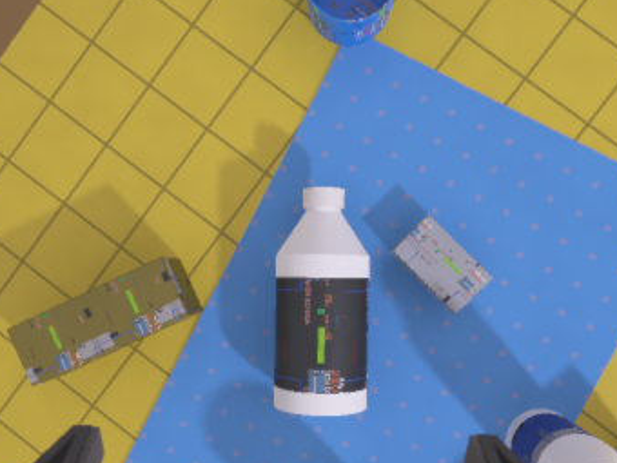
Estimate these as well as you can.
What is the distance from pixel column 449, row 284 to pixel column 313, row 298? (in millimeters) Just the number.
107
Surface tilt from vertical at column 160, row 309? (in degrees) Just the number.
90
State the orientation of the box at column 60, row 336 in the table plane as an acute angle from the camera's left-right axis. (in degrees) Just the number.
25
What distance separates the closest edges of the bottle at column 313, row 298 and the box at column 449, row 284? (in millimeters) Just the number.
19
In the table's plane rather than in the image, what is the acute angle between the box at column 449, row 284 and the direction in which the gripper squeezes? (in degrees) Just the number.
44
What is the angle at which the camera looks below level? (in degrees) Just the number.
85
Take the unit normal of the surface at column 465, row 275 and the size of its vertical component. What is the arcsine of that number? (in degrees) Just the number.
90
